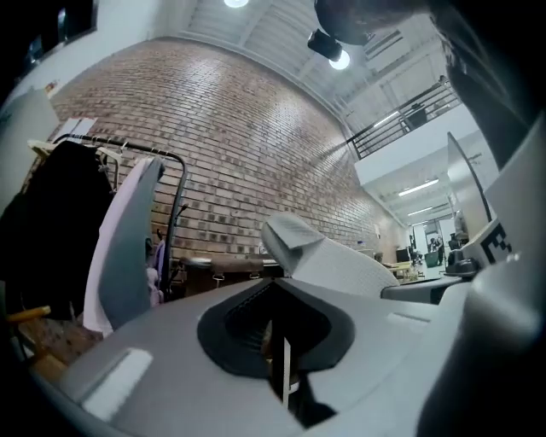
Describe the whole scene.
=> A gripper with a dark central part is seen over a pale grey surface in a large, high-ceilinged room. Dark, pink and grey fabrics hang from a black rack on the left, in front of a brick wall. On the right there is a railed upper level, with a brightly lit area further back below it.
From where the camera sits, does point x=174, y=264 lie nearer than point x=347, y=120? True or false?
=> true
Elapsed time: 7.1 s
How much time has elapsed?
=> The elapsed time is 7.1 s.
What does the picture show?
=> A wide-angle view from a gripper over a light grey surface, with a clothes rack and a tall brick wall behind it.
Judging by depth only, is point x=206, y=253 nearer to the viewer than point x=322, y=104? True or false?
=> true
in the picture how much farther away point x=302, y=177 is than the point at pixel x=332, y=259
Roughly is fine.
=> 1182 mm
